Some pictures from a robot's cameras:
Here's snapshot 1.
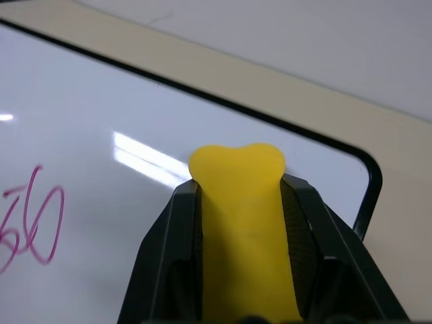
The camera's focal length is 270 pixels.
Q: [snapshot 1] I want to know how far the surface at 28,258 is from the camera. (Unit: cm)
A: 12.6
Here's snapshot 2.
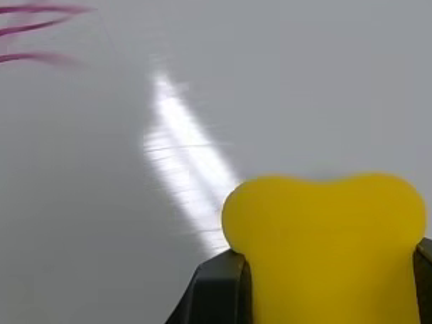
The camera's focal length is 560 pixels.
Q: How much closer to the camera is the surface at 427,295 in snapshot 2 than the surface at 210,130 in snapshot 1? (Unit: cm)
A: 4.7
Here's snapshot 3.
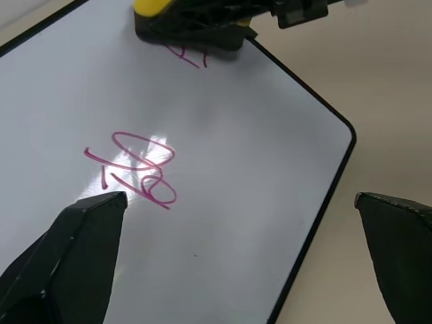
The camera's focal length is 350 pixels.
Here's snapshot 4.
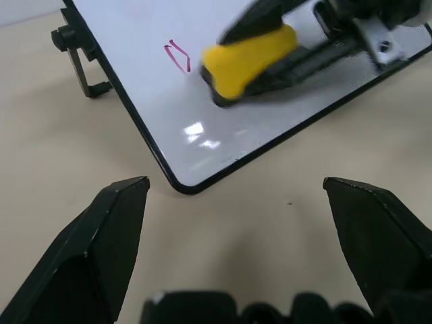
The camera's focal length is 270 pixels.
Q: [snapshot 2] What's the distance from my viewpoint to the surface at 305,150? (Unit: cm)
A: 11.6
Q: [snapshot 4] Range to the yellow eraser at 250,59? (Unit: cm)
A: 16.3
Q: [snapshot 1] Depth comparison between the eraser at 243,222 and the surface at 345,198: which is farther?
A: surface at 345,198
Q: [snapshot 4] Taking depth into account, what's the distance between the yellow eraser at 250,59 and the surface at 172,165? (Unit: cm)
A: 8.0
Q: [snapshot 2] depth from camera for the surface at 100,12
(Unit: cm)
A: 13.4
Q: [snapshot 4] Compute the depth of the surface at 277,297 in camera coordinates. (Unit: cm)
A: 11.8
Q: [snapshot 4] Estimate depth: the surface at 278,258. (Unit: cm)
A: 13.0
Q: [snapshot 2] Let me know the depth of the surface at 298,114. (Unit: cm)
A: 11.9
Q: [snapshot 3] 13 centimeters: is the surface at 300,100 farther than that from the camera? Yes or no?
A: yes
